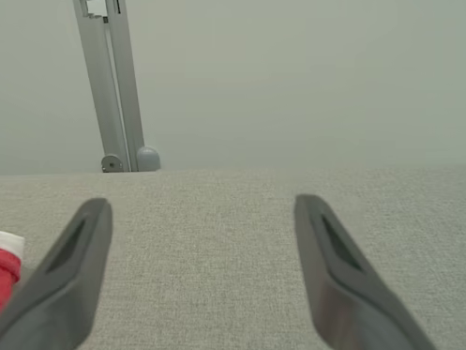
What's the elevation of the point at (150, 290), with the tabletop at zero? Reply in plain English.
Its height is 0 mm.
